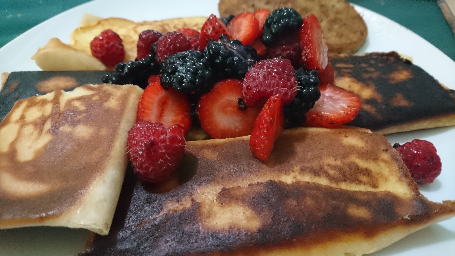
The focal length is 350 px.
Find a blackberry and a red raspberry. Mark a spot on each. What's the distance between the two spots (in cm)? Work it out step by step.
Blackberry: pixel (302, 98), depth ≈ 13.1 cm
Red raspberry: pixel (155, 150), depth ≈ 11.4 cm
Difference in the image plane ≈ 5.4 cm
Depth difference = 13.1 - 11.4 = 1.7 cm
Straight-line distance = sqrt(difference in the image plane^2 + depth difference^2) = sqrt(5.4^2 + 1.7^2) = 5.7 cm
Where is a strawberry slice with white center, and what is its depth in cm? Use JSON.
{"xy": [225, 111], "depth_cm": 14.1}
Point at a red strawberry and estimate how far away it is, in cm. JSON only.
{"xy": [267, 128], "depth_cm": 12.2}
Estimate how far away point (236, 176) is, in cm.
12.3
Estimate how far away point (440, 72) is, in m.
0.179
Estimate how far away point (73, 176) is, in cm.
11.3
